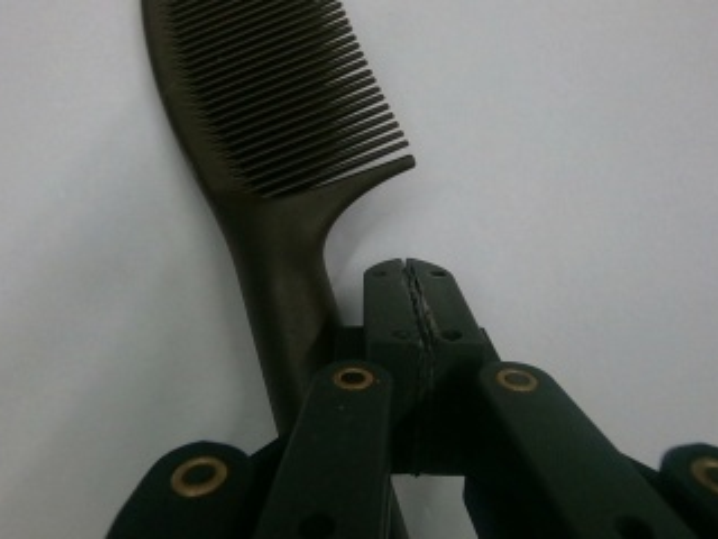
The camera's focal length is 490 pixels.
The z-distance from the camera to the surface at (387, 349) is 0.077 m.
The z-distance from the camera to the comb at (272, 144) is 0.101 m.
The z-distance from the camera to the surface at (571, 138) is 0.132 m.
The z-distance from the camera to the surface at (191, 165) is 0.121 m.
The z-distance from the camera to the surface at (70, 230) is 0.119 m.
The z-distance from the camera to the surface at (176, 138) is 0.125 m.
